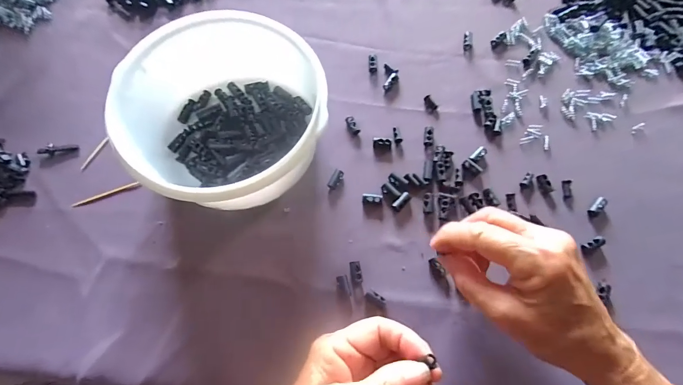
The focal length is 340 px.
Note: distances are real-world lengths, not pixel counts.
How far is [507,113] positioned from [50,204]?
17.15 inches

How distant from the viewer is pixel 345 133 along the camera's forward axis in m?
0.33

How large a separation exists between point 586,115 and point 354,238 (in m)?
0.26

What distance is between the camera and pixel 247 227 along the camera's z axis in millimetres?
296

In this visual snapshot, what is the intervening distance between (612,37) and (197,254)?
470 mm

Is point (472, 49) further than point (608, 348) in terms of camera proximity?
Yes

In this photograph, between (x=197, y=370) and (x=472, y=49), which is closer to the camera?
(x=197, y=370)

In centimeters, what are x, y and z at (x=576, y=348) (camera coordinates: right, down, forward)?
(13.3, 8.8, 19.1)

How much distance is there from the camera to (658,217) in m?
0.30

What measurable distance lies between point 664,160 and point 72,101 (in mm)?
577

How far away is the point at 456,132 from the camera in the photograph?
33.1 centimetres

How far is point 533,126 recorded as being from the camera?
33.1cm

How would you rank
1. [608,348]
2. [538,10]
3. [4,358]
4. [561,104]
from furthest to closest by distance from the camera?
[538,10], [561,104], [4,358], [608,348]

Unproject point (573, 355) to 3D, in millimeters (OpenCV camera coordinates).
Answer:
(133, 93, 193)

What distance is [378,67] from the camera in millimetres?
351

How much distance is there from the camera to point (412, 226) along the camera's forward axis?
0.990ft

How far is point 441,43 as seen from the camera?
0.36 metres

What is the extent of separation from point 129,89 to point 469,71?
1.041 feet

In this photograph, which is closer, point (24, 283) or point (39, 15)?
point (24, 283)

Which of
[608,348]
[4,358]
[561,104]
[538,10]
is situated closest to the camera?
[608,348]

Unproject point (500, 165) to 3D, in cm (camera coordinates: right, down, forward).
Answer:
(15.1, -2.5, 32.0)

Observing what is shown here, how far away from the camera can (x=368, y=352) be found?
9.03 inches

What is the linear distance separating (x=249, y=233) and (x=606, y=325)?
0.839ft
